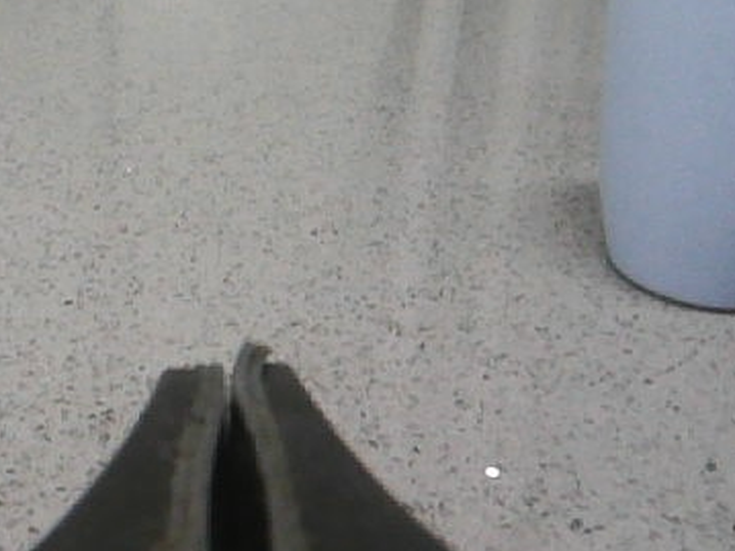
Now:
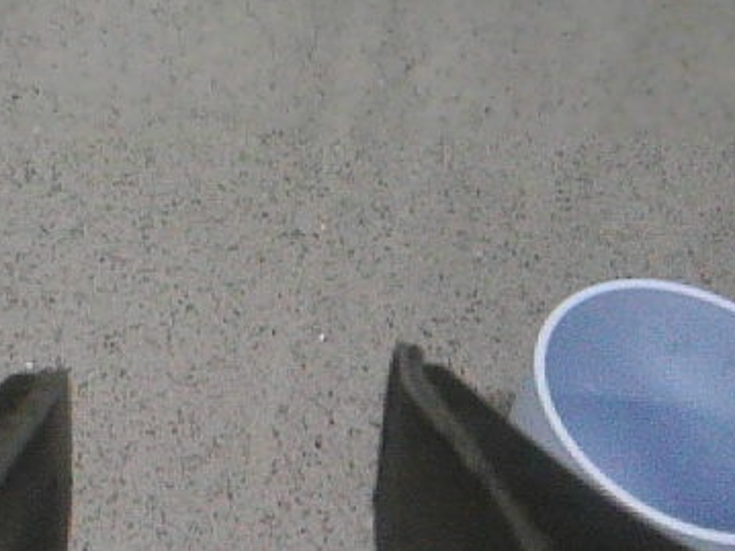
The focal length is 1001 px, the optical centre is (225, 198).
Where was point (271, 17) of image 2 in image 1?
[345, 11]
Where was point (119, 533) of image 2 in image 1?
[224, 247]
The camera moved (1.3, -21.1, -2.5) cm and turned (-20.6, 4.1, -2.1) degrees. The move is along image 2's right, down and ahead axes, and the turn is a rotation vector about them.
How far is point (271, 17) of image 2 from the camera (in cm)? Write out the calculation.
Match in image 1: (345, 11)
Lens distortion: small
Corrected for the turn = (345, 11) rotated by (20.6, -4.1, 2.1) degrees = (299, -401)
Parallax in y = -401 - 17 = -418 px
Pixels from centre = -401 - 198 = -599 px
Depth = (focal length · move down - pixels from centre · move ahead) / parallax = (1001 · (-21.1) - (-599) · (-2.5)) / (-418) = (-21121.1 - 1497.5) / (-418) = -22618.6 / (-418) = 54.1 cm
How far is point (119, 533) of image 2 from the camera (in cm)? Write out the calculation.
Match in image 1: (224, 247)
Lens distortion: small
Corrected for the turn = (224, 247) rotated by (20.6, -4.1, 2.1) degrees = (155, -125)
Parallax in y = -125 - 533 = -658 px
Pixels from centre = -125 - 198 = -323 px
Depth = (focal length · move down - pixels from centre · move ahead) / parallax = (1001 · (-21.1) - (-323) · (-2.5)) / (-658) = (-21121.1 - 807.5) / (-658) = -21928.6 / (-658) = 33.3 cm
